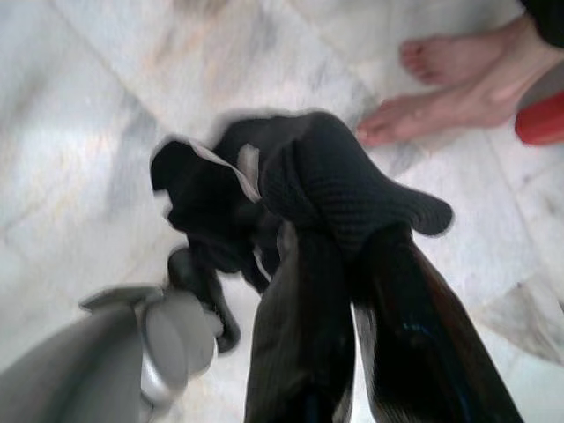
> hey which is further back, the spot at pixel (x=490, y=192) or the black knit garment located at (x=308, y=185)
the spot at pixel (x=490, y=192)
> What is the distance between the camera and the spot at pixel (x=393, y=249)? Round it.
7 cm
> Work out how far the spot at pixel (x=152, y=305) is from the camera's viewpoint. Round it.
30 cm
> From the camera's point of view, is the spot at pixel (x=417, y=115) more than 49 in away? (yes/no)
no
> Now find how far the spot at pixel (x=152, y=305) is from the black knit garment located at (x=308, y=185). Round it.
27 cm
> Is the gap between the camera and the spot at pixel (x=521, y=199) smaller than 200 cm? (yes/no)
yes
